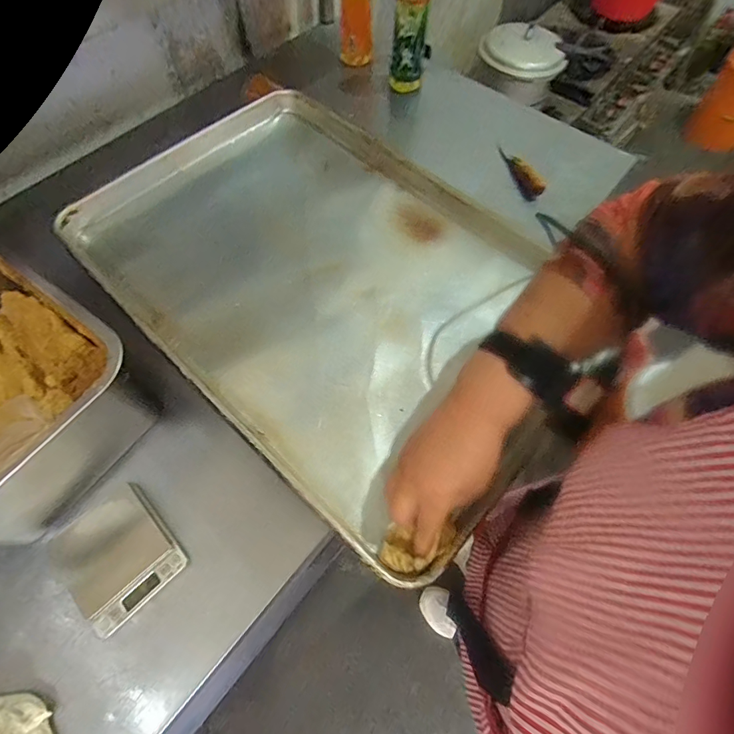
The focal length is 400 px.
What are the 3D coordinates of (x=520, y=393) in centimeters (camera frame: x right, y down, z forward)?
(12.1, 2.1, 31.1)

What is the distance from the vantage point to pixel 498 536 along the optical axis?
1.437 feet

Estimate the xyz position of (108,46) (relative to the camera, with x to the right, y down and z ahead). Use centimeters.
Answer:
(-45.0, -55.6, 68.9)

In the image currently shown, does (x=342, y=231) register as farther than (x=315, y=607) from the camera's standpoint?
No

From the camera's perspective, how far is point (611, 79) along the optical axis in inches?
61.11

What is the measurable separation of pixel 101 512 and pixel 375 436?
33.5 cm

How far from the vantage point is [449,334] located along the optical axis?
0.469 meters

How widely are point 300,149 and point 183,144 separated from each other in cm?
17.1

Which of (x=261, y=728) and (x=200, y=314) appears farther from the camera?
(x=261, y=728)

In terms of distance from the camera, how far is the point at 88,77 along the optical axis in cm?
70.5

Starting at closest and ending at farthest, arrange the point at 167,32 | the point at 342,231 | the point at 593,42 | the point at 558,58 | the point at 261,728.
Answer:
the point at 342,231 → the point at 167,32 → the point at 261,728 → the point at 558,58 → the point at 593,42

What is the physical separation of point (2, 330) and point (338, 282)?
18.08 inches

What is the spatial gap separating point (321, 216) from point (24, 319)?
1.407ft

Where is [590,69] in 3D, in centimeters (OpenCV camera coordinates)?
(79.5, -106.1, 141.4)

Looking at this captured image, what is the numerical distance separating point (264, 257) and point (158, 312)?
0.144 metres

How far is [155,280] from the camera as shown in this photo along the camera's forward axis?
1.593 ft

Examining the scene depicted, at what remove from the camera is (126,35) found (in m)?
0.694

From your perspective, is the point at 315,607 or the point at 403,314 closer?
the point at 403,314

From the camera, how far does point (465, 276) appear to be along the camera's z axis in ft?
1.676

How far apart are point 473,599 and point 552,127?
0.858m

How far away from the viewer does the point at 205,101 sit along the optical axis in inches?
36.75

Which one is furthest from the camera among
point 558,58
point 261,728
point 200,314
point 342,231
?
point 558,58

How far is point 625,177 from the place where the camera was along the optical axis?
77.0 centimetres
